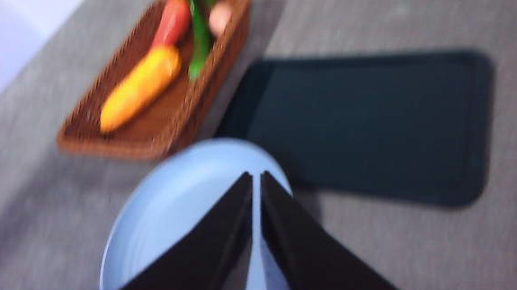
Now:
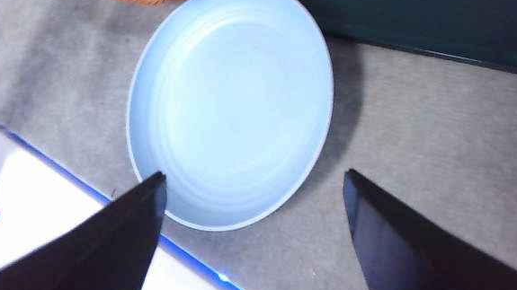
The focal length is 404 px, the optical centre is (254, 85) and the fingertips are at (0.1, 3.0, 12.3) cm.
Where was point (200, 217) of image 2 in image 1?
out of view
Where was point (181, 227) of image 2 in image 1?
out of view
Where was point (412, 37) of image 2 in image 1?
[357, 184]
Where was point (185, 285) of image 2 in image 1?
out of view
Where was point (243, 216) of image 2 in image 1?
out of view
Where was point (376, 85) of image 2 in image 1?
[333, 223]
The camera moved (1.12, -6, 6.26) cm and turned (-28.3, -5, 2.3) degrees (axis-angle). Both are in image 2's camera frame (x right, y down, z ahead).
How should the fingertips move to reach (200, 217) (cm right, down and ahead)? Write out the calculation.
Same point in image 1: out of view, so can't triangulate
Depth ≈ 30.6 cm
Right of the camera = (x − centre x) × depth ÷ focal length = (200 − 254) × 30.6 ÷ 404 = -4.1 cm
Down from the camera = (y − centre y) × depth ÷ focal length = (217 − 85) × 30.6 ÷ 404 = 10.0 cm
From the fingertips = (right, down, depth) − fingertips = (-4.1, 10.0, 30.6) − (0.1, 3.0, 12.3) = (-4.2, 7.0, 18.3) cm
Between the fingers? no
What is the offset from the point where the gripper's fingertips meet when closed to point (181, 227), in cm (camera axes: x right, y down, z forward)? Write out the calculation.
Same point in image 1: out of view, so can't triangulate
Depth ≈ 34.1 cm
Right of the camera = (x − centre x) × depth ÷ focal length = (181 − 254) × 34.1 ÷ 404 = -6.2 cm
Down from the camera = (y − centre y) × depth ÷ focal length = (227 − 85) × 34.1 ÷ 404 = 12.0 cm
From the fingertips = (right, down, depth) − fingertips = (-6.2, 12.0, 34.1) − (0.1, 3.0, 12.3) = (-6.3, 9.0, 21.8) cm
Between the fingers? no
